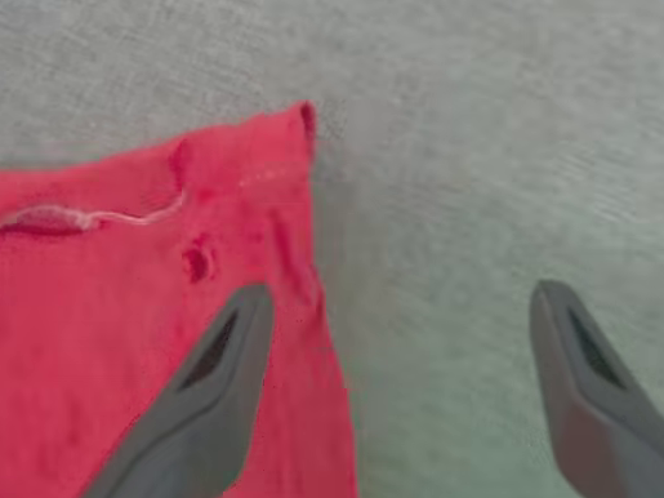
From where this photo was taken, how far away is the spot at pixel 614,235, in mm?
About 160 mm

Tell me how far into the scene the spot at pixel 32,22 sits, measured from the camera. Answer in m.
About 0.171 m

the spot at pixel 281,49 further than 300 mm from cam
No

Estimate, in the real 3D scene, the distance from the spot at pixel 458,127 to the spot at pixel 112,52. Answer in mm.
About 93 mm

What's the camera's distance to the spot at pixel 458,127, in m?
About 0.164 m

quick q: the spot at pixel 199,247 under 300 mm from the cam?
Yes

